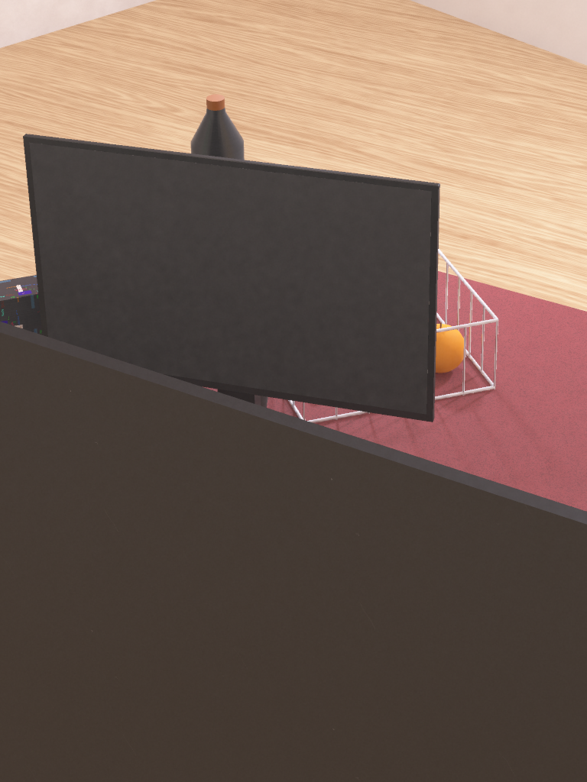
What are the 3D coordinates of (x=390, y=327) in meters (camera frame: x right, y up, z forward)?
(0.128, 0.084, 2.572)

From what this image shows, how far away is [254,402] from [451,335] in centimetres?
41.6

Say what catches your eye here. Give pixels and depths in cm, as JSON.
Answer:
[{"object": "monitor", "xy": [240, 273], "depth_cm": 260.0}]

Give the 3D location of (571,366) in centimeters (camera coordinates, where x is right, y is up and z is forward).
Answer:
(43.3, 3.9, 303.6)

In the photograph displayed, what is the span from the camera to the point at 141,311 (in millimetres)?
2682

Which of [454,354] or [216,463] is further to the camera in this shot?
[454,354]

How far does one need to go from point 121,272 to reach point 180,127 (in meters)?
2.930

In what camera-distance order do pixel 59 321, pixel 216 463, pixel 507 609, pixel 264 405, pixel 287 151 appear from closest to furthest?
pixel 507 609 → pixel 216 463 → pixel 59 321 → pixel 264 405 → pixel 287 151

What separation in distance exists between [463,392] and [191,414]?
899 mm

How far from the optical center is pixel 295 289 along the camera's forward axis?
258.7 cm

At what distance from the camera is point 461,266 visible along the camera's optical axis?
478.2cm

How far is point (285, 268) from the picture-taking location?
8.448ft

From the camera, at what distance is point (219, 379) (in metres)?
2.701

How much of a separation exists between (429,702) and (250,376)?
2.222 ft

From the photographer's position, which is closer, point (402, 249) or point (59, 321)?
point (402, 249)

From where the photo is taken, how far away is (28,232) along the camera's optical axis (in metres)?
4.981

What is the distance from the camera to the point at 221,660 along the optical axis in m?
2.314

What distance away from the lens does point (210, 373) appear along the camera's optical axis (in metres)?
2.700
